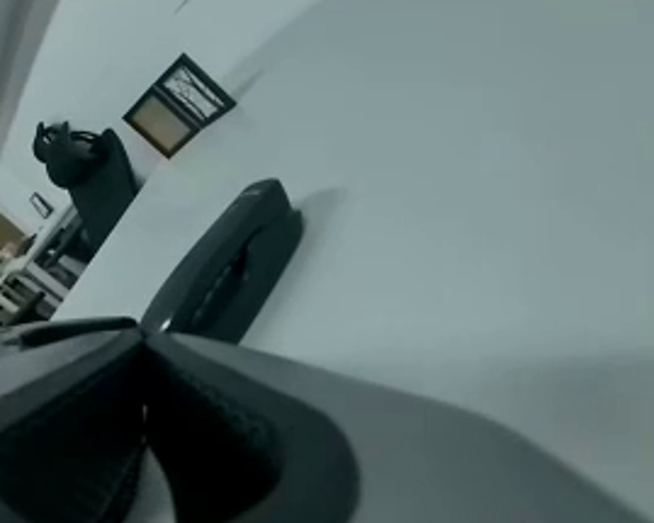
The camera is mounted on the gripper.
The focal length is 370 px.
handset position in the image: [232, 261]
